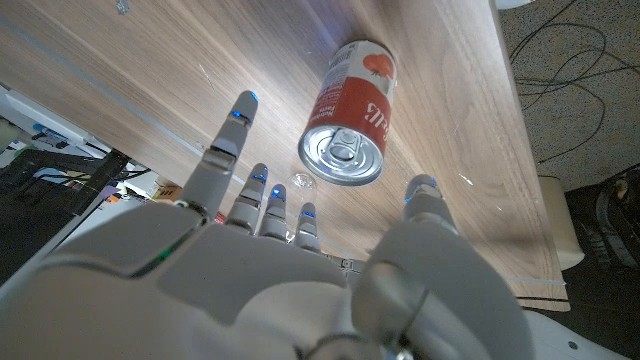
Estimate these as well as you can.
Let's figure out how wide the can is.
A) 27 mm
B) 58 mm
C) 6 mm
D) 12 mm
B)
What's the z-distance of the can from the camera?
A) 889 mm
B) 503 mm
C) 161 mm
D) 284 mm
C)
